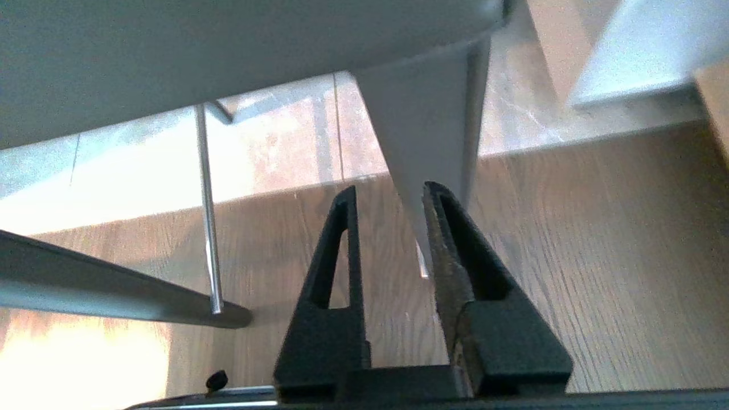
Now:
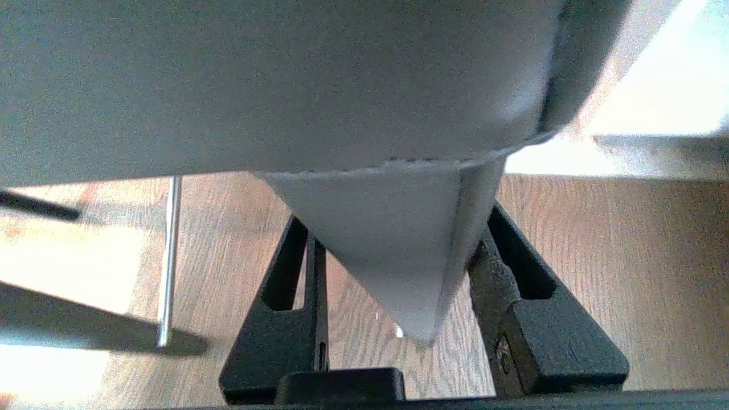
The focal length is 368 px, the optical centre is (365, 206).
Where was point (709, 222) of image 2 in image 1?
[693, 163]
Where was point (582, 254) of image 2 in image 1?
[584, 217]
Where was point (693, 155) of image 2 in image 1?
[666, 102]
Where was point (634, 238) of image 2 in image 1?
[628, 192]
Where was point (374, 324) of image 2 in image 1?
[407, 324]
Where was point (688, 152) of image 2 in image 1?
[661, 101]
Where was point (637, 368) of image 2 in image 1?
[655, 311]
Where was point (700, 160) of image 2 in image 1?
[674, 105]
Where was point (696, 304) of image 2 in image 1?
[696, 241]
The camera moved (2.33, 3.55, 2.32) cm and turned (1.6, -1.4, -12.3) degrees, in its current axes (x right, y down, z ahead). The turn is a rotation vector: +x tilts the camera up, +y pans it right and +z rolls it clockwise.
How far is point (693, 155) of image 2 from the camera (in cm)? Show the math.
In image 1: (666, 102)
Lens distortion: small
Without the rotation = (666, 102) rotated by (-1.6, 1.4, 12.3) degrees = (694, 179)
Parallax in y = 179 − 155 = 24 px
Pixels from centre = 179 − 206 = -27 px
Depth = (focal length × move down − pixels from centre × move ahead) / parallax = (368 × 3.55 − (-27) × 2.32) / 24 = (1306.4 − (-62.64)) / 24 = 1369.04 / 24 = 57.0 cm
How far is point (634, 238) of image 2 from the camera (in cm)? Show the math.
In image 1: (628, 192)
Lens distortion: small
Without the rotation = (628, 192) rotated by (-1.6, 1.4, 12.3) degrees = (638, 260)
Parallax in y = 260 − 238 = 22 px
Pixels from centre = 260 − 206 = 54 px
Depth = (focal length × move down − pixels from centre × move ahead) / parallax = (368 × 3.55 − 54 × 2.32) / 22 = (1306.4 − 125.28) / 22 = 1181.12 / 22 = 53.7 cm
